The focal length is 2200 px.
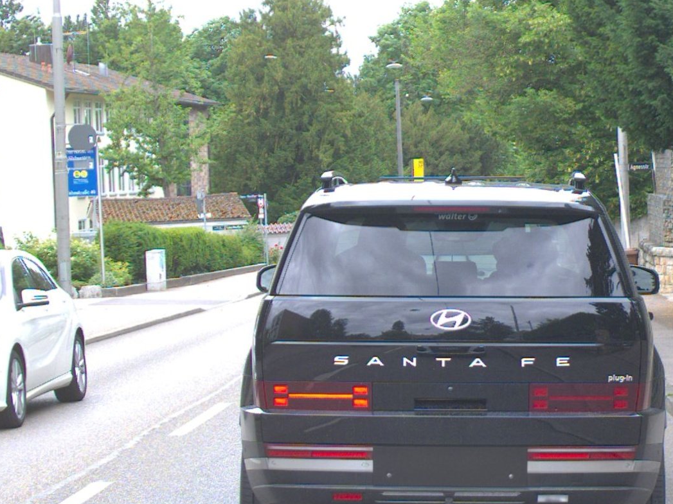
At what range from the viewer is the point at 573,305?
8861 millimetres

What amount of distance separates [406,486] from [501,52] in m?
52.3

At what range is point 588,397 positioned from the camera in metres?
8.84

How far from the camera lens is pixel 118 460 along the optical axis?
14399 mm

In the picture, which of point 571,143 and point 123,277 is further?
point 571,143

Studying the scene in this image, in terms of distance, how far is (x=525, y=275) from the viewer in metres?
8.99

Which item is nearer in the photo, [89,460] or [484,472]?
[484,472]

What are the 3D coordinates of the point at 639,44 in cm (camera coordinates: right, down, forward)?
(398, -272, 2883)

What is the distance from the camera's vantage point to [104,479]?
1327 cm

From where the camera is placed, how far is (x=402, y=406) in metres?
8.93

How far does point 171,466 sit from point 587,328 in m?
5.74

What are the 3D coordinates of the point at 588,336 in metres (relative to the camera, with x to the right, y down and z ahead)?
(1.02, 0.34, 8.86)

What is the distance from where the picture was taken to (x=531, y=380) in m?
8.82

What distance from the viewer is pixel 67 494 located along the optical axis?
12357 mm

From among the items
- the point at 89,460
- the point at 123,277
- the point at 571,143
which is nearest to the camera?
the point at 89,460

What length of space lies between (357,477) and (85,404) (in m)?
11.5

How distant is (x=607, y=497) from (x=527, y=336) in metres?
0.72

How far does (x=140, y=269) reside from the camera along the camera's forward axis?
184 ft

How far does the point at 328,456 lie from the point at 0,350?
862 cm

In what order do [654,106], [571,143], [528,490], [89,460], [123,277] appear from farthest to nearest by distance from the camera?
[571,143] > [123,277] > [654,106] > [89,460] > [528,490]

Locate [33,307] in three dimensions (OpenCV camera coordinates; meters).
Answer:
(-2.49, 0.45, 18.19)

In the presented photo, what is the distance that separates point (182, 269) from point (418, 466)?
163 feet
